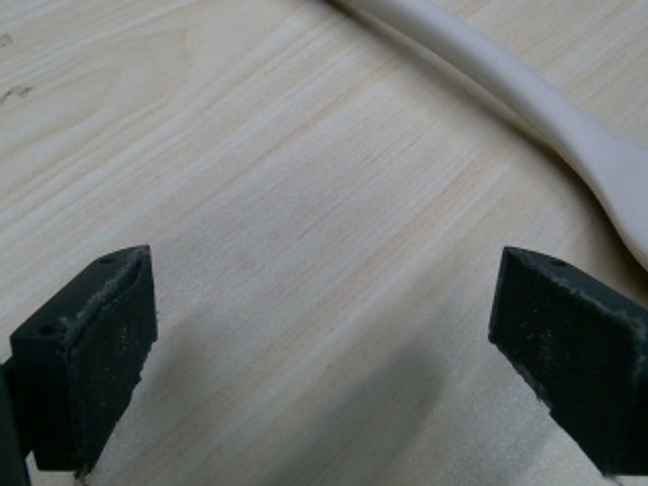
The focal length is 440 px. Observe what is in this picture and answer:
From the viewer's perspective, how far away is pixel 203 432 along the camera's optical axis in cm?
10.4

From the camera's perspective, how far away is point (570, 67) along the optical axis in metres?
0.174

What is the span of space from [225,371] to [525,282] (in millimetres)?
72

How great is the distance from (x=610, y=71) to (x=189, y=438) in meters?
0.194

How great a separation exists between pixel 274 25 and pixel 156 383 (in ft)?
0.441

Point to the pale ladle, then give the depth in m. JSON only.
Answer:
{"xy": [586, 152], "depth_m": 0.147}

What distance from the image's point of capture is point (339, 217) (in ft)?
0.439

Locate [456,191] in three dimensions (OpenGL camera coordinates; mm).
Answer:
(41, 16, -143)

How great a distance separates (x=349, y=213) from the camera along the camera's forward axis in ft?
0.443

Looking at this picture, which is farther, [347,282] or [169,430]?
[347,282]

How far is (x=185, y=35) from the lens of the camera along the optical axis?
0.159m

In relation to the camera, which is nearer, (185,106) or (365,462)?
(365,462)

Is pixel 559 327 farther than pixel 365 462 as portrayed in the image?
No

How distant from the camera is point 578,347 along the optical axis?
0.075 m

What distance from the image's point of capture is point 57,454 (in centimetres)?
6.3

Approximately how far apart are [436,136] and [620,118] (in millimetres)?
69

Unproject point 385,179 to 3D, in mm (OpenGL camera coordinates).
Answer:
(19, 20, -142)

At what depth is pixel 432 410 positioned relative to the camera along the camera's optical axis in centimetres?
11.4
